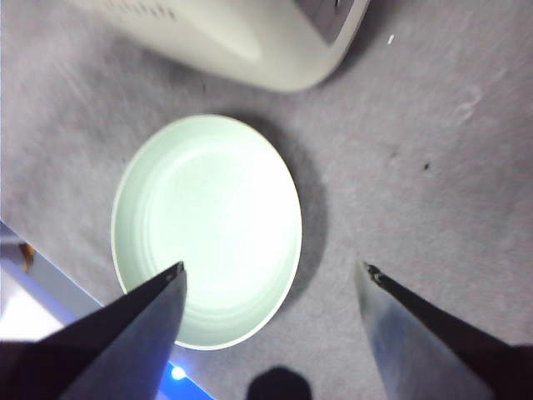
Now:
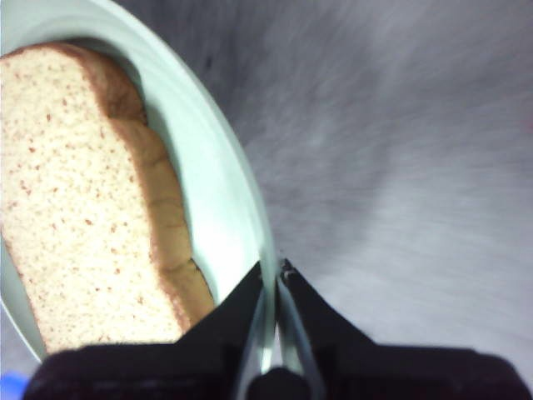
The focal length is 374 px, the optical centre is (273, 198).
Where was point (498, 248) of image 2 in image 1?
out of view
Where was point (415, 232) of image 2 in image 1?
out of view
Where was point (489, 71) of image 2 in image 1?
out of view
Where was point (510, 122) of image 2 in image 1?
out of view
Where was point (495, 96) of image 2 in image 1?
out of view
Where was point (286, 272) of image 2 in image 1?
on the gripper
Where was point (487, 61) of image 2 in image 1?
out of view
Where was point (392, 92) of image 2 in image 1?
out of view
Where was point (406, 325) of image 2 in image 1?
out of view
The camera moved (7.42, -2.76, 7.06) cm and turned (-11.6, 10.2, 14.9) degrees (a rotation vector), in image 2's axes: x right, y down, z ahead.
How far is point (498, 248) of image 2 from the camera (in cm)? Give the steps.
Match in image 1: out of view, so can't triangulate
Depth ≈ 18.4 cm
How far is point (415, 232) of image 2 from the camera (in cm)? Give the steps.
Match in image 1: out of view, so can't triangulate
Depth ≈ 19.2 cm
